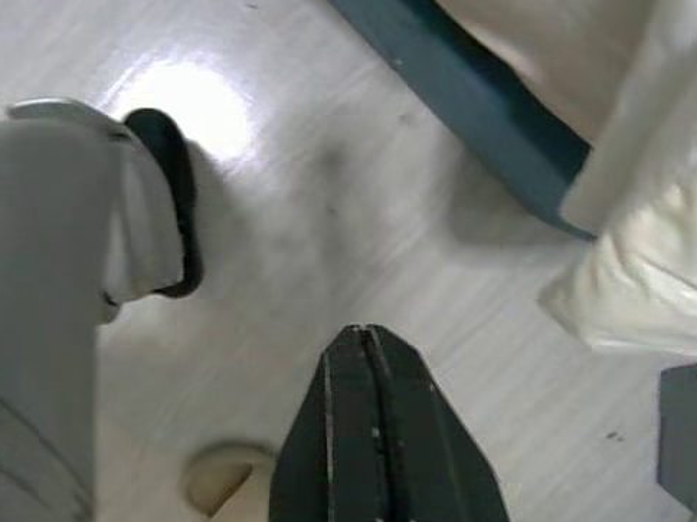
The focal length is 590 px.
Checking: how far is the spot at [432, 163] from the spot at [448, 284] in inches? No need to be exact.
approximately 5 in
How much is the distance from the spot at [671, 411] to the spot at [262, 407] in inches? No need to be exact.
approximately 17 in
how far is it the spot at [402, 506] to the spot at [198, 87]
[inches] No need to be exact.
approximately 23 in
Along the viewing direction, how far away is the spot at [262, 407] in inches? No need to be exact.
approximately 26 in
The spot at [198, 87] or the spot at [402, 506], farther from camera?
the spot at [198, 87]
